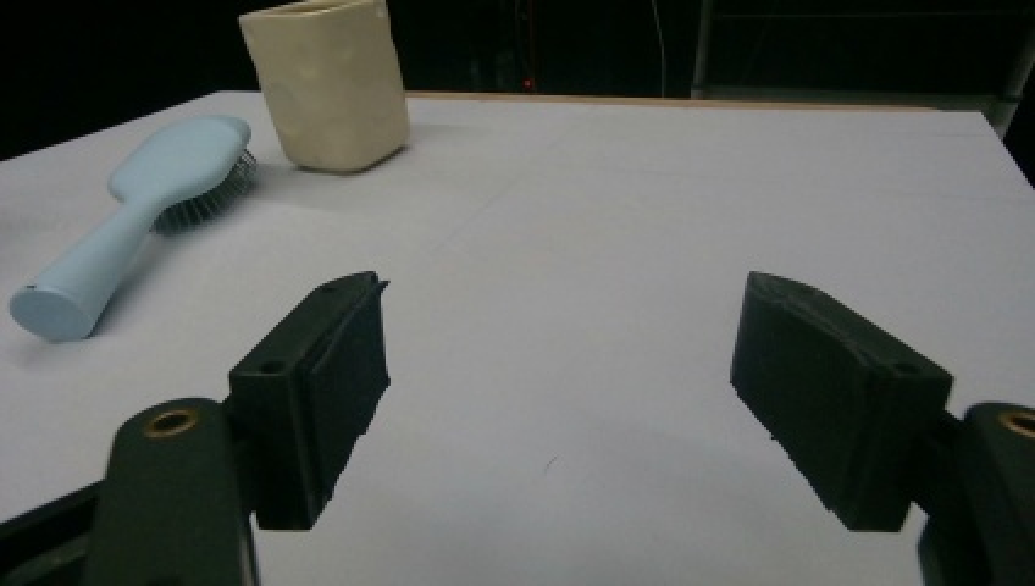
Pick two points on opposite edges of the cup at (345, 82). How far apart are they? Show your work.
Real size ≈ 9.5 cm
Edges: (265, 100), (399, 71)
Size in pixels = √((399 - 265)² + (100 - 71)²) = 137 px
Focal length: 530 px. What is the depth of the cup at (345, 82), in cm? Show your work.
Depth = focal length · real size / size in pixels = 530 · 9.5 / 137 = 36.8 cm
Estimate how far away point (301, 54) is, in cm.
33.9
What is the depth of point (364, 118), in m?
0.371
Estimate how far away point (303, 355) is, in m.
0.069
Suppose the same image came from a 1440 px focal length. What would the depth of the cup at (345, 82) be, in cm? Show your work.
Depth = focal length · real size / size in pixels = 1440 · 9.5 / 137 = 99.9 cm
